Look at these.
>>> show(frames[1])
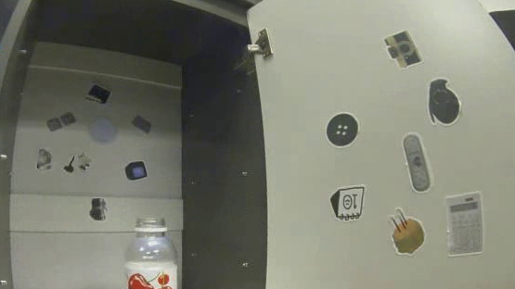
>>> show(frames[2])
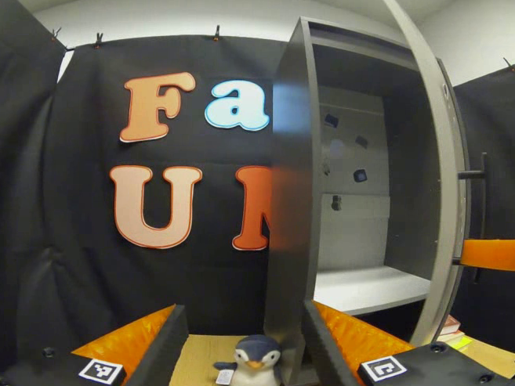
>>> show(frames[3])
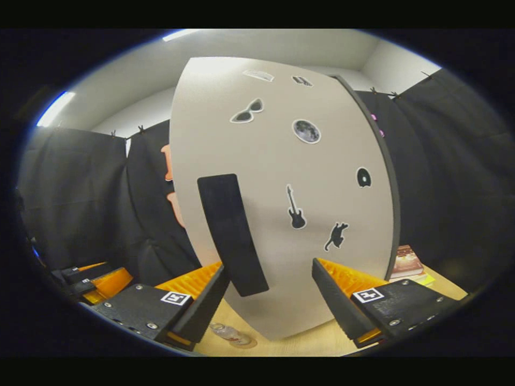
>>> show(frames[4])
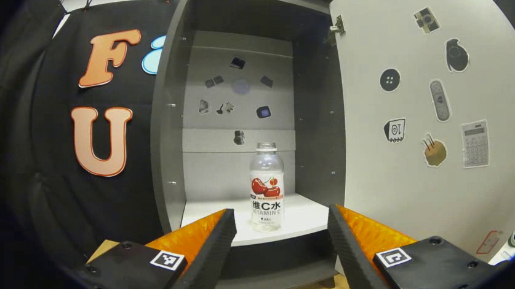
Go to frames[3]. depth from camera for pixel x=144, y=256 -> 26.5 inches
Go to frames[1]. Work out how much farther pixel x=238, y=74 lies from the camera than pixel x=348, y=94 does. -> 7.5 inches
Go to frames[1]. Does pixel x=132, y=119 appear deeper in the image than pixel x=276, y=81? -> yes
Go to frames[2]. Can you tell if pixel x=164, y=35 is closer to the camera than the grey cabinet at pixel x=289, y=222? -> no
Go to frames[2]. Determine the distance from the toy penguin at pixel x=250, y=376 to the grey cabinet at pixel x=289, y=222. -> 16.8 inches
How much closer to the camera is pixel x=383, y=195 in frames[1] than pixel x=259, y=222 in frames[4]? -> 2.7 inches
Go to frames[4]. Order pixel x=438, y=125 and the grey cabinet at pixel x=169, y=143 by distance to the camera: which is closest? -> pixel x=438, y=125
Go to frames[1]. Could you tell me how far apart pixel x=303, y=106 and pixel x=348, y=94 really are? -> 2.8 inches
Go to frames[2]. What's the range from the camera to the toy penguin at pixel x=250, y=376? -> 16.9 inches
